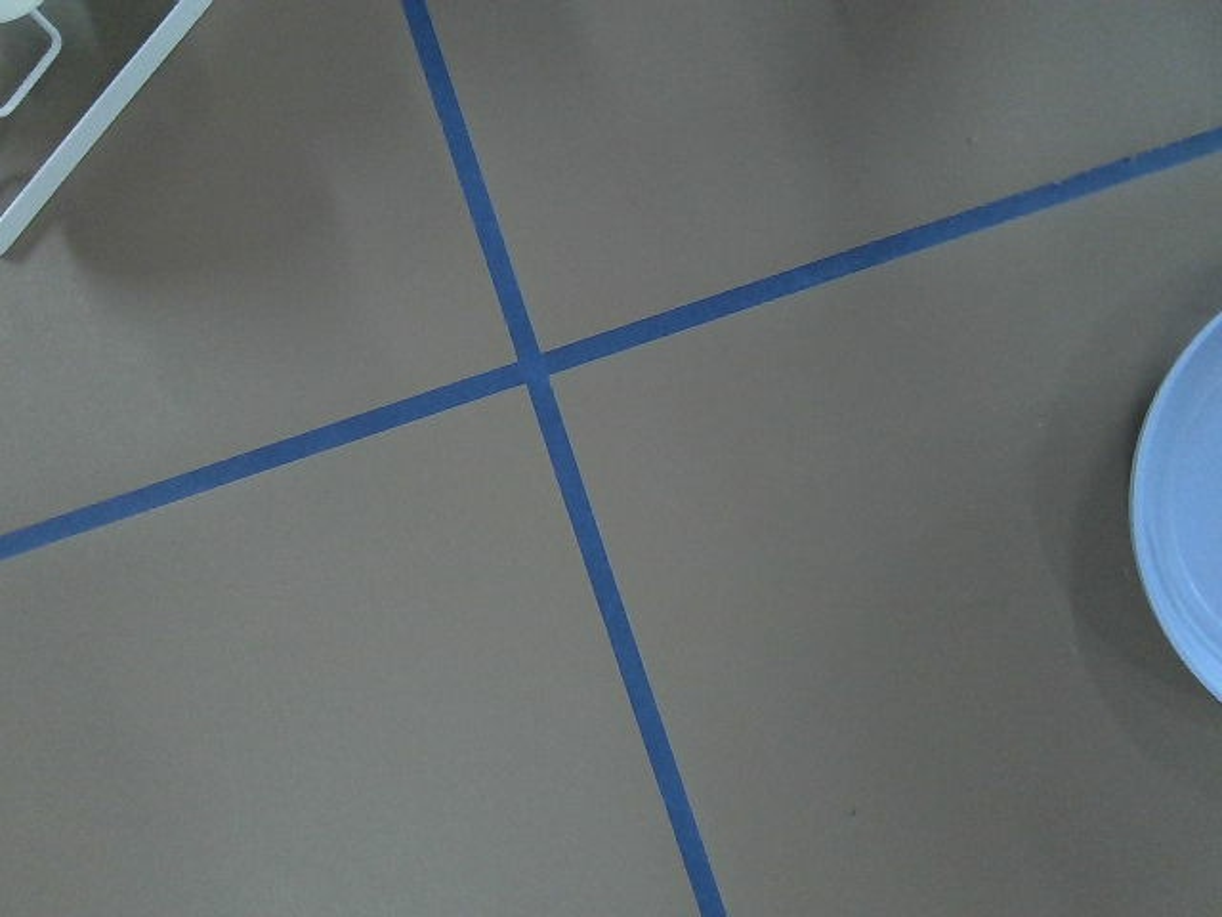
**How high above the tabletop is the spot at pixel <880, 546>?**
About 0 millimetres.

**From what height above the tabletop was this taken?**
About 377 millimetres.

